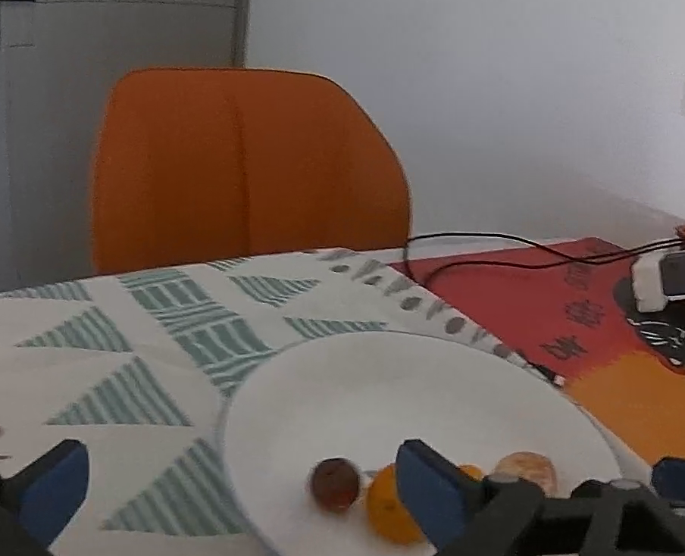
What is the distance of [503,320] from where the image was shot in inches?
19.60

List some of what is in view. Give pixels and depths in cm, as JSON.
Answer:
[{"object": "dark plum", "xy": [333, 484], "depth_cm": 24.5}]

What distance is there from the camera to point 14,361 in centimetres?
31.0

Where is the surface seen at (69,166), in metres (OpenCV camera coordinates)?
(-0.765, -0.331, 1.451)

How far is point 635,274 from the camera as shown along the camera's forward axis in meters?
0.572

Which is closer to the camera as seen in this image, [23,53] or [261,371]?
[261,371]

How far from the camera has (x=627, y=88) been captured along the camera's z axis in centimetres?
76.2

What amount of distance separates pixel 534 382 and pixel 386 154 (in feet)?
1.848

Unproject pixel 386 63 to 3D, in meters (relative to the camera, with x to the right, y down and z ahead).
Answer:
(0.110, -0.473, 1.187)

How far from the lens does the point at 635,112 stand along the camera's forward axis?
76.0 cm

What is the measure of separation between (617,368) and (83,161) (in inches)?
58.00

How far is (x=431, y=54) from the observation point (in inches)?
42.60

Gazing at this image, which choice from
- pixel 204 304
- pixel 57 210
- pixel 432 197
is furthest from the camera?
pixel 57 210

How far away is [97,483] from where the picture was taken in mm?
237

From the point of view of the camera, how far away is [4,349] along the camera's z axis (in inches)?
12.54

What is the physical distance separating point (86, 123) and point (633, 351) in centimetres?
146.7

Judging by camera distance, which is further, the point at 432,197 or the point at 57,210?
the point at 57,210

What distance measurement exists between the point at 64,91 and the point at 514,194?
46.88 inches
